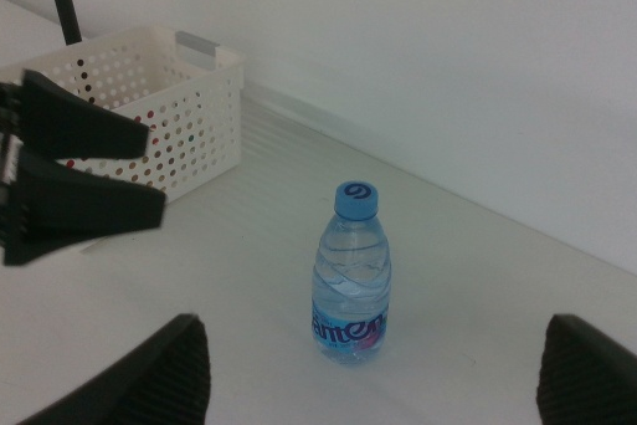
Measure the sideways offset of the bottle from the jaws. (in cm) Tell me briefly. Looks like 0.5 centimetres left.
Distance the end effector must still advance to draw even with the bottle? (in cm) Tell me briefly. The bottle: 27.1 centimetres.
